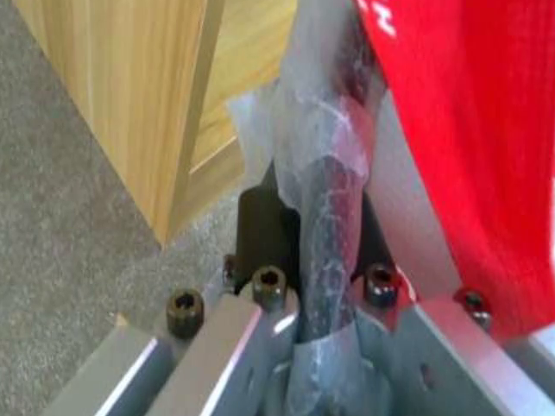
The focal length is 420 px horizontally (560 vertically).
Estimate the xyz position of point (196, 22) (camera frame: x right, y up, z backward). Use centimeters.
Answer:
(-4.6, 7.8, -23.1)

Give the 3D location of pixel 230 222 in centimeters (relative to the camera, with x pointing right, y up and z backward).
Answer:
(-5.0, -1.1, -44.3)

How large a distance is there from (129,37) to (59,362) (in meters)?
0.208

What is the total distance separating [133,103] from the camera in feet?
1.082

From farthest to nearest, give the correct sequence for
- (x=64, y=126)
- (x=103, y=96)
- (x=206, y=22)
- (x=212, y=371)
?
(x=64, y=126) > (x=103, y=96) > (x=206, y=22) > (x=212, y=371)

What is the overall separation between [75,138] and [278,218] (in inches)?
14.61

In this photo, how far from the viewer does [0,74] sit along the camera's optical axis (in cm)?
42.1

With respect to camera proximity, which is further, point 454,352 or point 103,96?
point 103,96

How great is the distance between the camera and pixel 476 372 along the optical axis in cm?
7.5

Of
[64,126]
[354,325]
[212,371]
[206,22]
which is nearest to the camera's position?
[212,371]

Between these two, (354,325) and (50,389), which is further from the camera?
(50,389)

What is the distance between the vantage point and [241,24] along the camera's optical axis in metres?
0.427

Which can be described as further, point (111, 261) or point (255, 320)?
point (111, 261)

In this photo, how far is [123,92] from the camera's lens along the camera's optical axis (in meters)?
0.334

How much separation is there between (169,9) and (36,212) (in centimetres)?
23.1

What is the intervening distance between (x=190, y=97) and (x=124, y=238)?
17.7 cm

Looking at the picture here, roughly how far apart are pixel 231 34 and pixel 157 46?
0.163 meters

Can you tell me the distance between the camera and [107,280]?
0.380 metres

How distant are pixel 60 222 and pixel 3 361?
0.332 ft

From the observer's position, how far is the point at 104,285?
378 millimetres

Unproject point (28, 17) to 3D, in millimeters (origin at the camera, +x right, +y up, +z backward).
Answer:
(-268, 154, -432)

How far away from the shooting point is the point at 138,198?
0.403 m

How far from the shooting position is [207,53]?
0.250m
